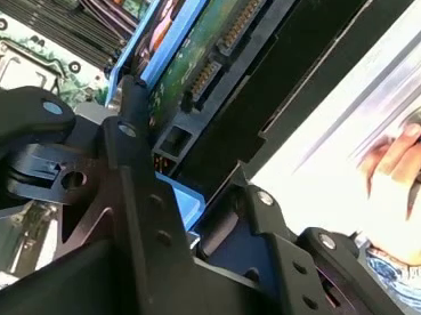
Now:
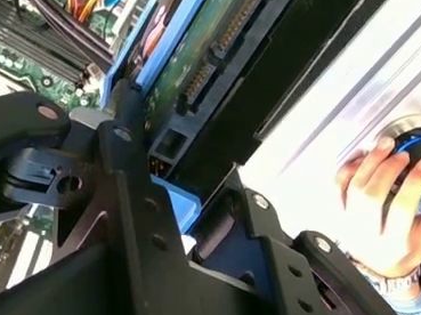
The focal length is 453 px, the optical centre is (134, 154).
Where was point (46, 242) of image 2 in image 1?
hidden
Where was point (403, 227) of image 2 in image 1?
out of view
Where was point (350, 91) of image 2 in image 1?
[377, 78]
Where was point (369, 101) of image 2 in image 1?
[395, 87]
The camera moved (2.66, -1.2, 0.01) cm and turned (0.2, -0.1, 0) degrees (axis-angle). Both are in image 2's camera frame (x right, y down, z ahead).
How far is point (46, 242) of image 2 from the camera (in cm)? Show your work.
In image 1: hidden, so can't triangulate
Depth by eye ≈ 49.5 cm
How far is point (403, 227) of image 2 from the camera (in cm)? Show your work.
In image 1: out of view, so can't triangulate
Depth by eye ≈ 40.6 cm
